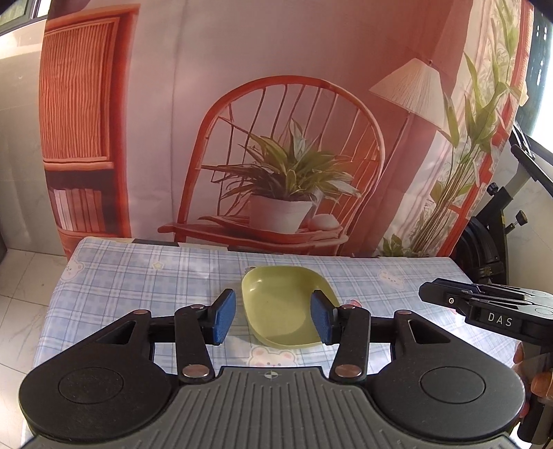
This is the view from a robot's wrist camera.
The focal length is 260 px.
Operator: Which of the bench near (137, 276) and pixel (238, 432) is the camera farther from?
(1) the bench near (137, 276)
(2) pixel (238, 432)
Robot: (1) the bench near (137, 276)
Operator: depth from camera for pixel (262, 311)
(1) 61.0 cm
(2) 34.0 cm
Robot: (2) 34.0 cm
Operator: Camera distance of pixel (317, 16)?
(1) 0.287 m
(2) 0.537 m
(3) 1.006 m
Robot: (1) 0.287 m
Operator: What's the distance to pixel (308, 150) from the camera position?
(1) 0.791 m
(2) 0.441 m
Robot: (2) 0.441 m
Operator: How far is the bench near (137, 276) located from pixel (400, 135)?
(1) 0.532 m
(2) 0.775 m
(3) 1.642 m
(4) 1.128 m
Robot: (1) 0.532 m
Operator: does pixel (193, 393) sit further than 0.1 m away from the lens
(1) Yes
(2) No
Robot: (2) No
